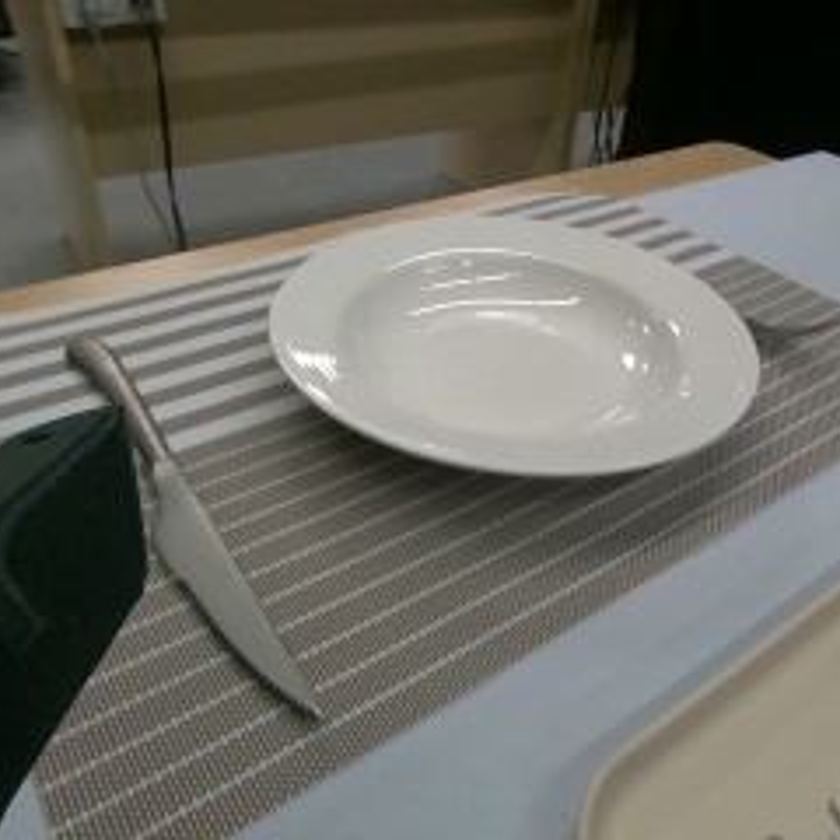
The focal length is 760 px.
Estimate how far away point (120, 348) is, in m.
0.369
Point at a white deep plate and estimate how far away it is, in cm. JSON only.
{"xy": [516, 341], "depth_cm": 37.7}
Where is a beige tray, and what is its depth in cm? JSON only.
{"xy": [817, 750], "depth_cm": 21.8}
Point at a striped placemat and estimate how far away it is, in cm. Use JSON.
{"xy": [428, 565], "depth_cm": 26.9}
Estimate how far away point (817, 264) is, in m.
0.484
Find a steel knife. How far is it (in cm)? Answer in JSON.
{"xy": [190, 533], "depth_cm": 27.1}
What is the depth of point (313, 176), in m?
2.479
